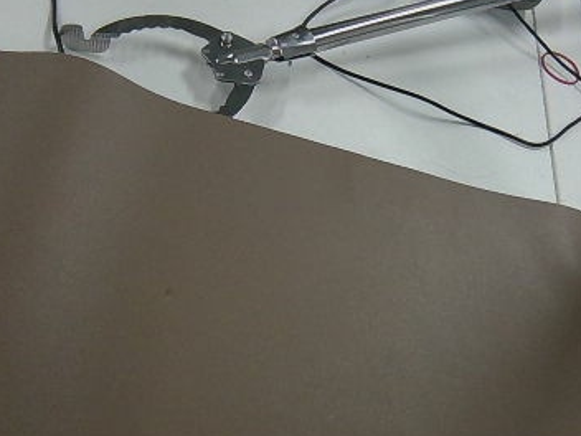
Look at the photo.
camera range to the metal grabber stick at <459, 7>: 66.2 centimetres
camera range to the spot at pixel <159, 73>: 57.9 centimetres
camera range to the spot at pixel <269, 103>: 59.3 centimetres
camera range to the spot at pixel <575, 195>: 62.8 centimetres
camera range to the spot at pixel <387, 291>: 38.0 centimetres
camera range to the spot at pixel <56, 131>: 38.3 centimetres
